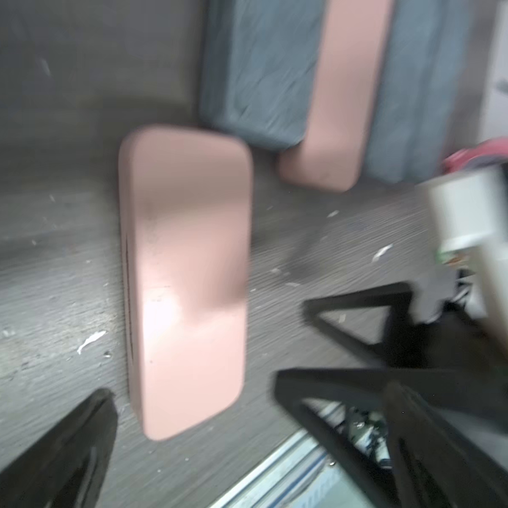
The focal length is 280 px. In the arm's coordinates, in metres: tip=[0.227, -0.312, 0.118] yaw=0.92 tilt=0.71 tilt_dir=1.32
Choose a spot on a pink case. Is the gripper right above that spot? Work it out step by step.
Pink case: pixel (186, 170)
Where the gripper would land: (167, 329)
Error right in the image ~ 0.014 m
Error up in the image ~ 0.074 m
Image right, in the arm's axes = (cos(yaw), sin(yaw)) = (cos(0.92), sin(0.92)) = (0.606, 0.796)
Image up, in the arm's axes = (-sin(yaw), cos(yaw)) = (-0.796, 0.606)
Move = error right * image right + error up * image up = 0.014 * (0.606, 0.796) + 0.074 * (-0.796, 0.606) = (-0.050, 0.056) m
Target = tip + move = (0.227, -0.312) + (-0.050, 0.056) = (0.177, -0.256) m
Distance to move = sqrt((-0.050)**2 + 0.056**2) = 0.075 m
Lined up (within 0.02 m)? 0.075 >= 0.02, so no
